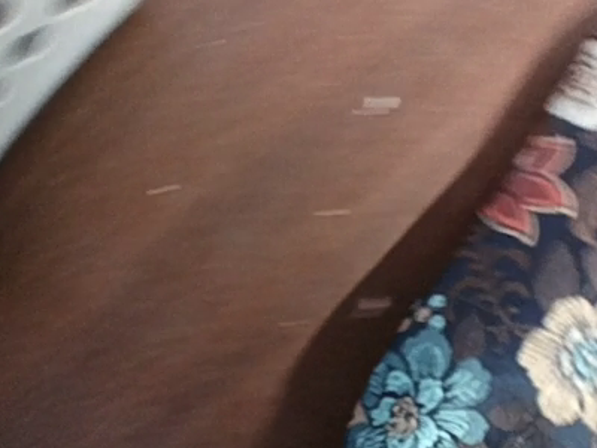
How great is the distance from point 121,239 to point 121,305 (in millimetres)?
16

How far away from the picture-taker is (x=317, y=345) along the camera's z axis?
4.43 inches

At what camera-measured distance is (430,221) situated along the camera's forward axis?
11.4cm

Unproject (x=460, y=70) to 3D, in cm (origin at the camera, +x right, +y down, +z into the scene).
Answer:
(3.9, -3.9, 11.7)

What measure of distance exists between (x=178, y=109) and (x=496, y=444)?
0.11 metres

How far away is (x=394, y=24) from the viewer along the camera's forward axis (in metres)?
0.12

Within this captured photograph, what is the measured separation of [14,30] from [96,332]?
72mm

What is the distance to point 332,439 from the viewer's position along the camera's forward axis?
0.11m

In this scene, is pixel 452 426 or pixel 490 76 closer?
pixel 452 426

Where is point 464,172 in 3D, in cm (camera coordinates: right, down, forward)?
(3.9, -1.3, 11.5)

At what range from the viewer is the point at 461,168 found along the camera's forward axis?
11.5 cm

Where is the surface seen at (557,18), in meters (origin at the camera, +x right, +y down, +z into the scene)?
(0.068, -0.059, 0.117)

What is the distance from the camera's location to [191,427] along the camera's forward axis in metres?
0.11

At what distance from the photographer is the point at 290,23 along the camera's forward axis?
120mm

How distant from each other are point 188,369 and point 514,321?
0.07m

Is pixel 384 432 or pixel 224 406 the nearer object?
pixel 384 432

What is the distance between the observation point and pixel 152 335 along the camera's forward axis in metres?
0.12

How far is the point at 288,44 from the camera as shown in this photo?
0.12 m

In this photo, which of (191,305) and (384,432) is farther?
(191,305)

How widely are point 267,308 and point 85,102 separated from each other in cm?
7.1

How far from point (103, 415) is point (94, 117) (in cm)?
7.4
